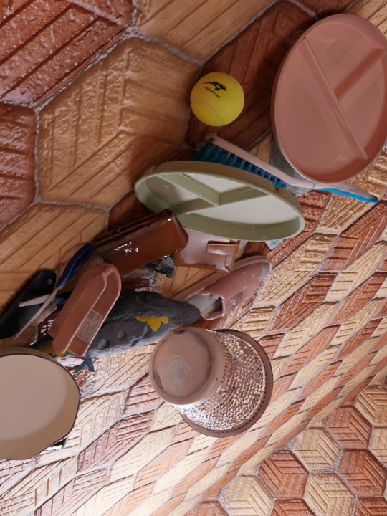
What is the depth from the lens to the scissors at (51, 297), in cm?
91.6
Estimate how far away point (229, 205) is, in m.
0.858
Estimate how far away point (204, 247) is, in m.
1.019
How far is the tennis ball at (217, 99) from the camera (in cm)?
80.6
